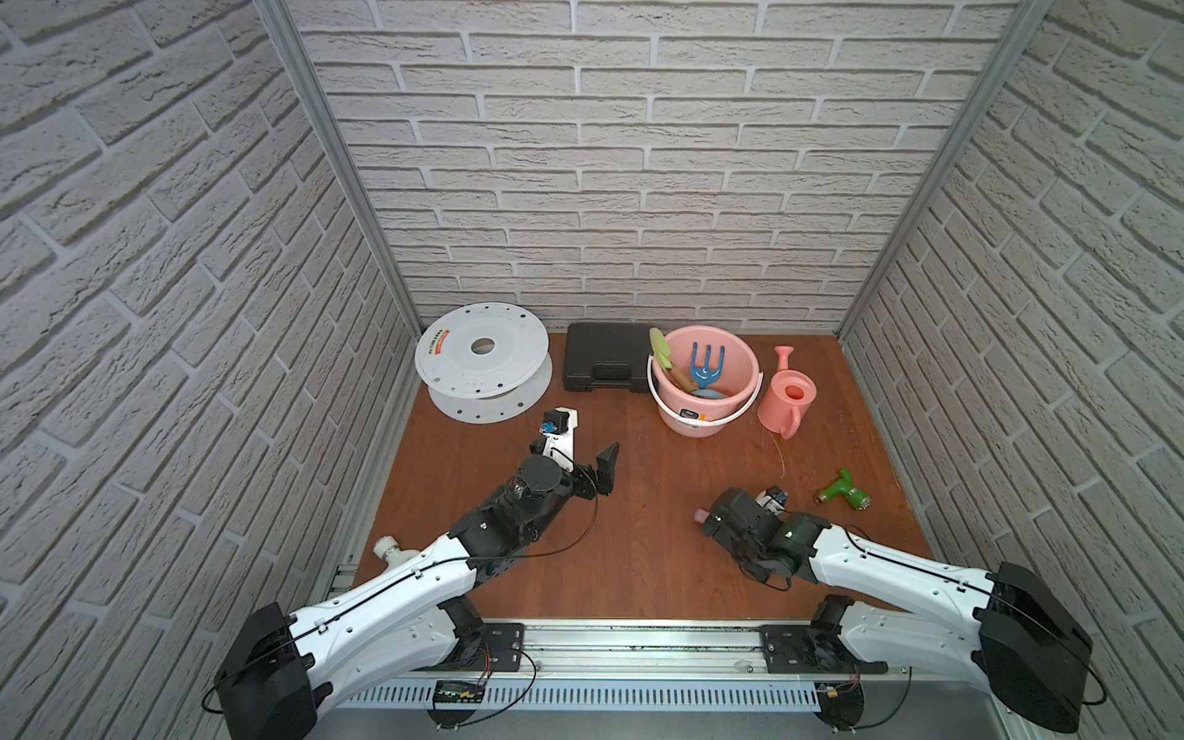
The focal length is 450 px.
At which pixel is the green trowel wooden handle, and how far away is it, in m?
(658, 343), 0.947 m
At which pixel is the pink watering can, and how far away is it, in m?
(787, 394), 0.951 m
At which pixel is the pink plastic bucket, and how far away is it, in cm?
(713, 374), 101.0 cm
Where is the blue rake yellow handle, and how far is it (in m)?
(706, 375), 1.006 m
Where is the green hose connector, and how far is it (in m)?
(843, 486), 0.929 m
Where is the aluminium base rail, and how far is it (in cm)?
(565, 664), 74.5 cm
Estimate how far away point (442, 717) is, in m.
0.71
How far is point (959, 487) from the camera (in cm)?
85.4
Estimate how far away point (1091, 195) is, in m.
0.62
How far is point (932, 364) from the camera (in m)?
0.93
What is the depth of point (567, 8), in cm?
71.1
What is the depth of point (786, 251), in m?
1.08
